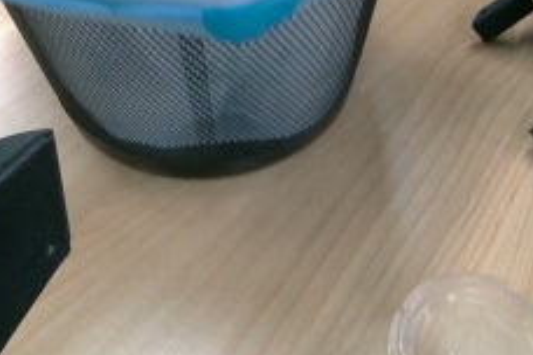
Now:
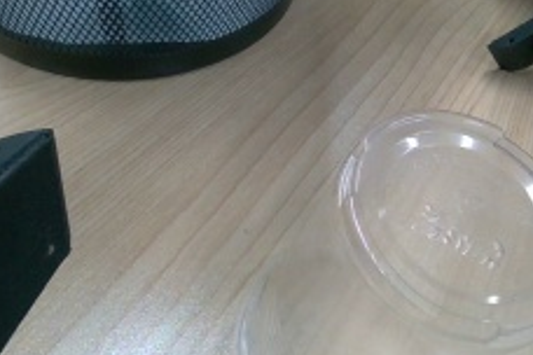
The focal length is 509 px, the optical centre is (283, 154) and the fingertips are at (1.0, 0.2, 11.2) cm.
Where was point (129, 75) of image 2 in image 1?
[218, 173]
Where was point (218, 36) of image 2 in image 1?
[291, 134]
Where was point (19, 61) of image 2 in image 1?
[127, 165]
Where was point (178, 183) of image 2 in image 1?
[267, 273]
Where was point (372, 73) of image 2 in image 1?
[425, 158]
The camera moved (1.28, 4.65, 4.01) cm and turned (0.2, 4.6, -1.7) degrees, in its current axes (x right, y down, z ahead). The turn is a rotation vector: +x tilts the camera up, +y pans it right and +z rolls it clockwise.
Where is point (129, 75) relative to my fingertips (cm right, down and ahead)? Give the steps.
Same point in image 1: (218, 173)
Lens distortion: small
Corrected for the turn = (218, 173) rotated by (-0.2, -4.6, 1.7) degrees = (175, 172)
Disparity in y = 172 − 75 = 97 px
Pixels from centre = 172 − 154 = 18 px
Depth = (focal length × move down − pixels from centre × move ahead) / disparity = (509 × 4.65 − 18 × 4.01) / 97 = (2366.85 − 72.18) / 97 = 2294.67 / 97 = 23.7 cm
Right of the camera = (x − centre x) × depth / focal length = (129 − 283) × 23.7 / 509 = -7.2 cm
Down from the camera = (y − centre y) × depth / focal length = (75 − 154) × 23.7 / 509 = -3.7 cm
From the fingertips = (right, down, depth) − fingertips = (-7.2, -3.7, 23.7) − (1.0, 0.2, 11.2) = (-8.2, -3.9, 12.5) cm
Between the fingers? no
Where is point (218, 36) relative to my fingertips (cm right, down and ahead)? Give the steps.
Same point in image 1: (291, 134)
Lens distortion: small
Corrected for the turn = (291, 134) rotated by (-0.2, -4.6, 1.7) degrees = (251, 135)
Disparity in y = 135 − 36 = 99 px
Pixels from centre = 135 − 154 = -19 px
Depth = (focal length × move down − pixels from centre × move ahead) / disparity = (509 × 4.65 − (-19) × 4.01) / 99 = (2366.85 − (-76.19)) / 99 = 2443.04 / 99 = 24.7 cm
Right of the camera = (x − centre x) × depth / focal length = (218 − 283) × 24.7 / 509 = -3.2 cm
Down from the camera = (y − centre y) × depth / focal length = (36 − 154) × 24.7 / 509 = -5.7 cm
From the fingertips = (right, down, depth) − fingertips = (-3.2, -5.7, 24.7) − (1.0, 0.2, 11.2) = (-4.2, -5.9, 13.5) cm
Between the fingers? no
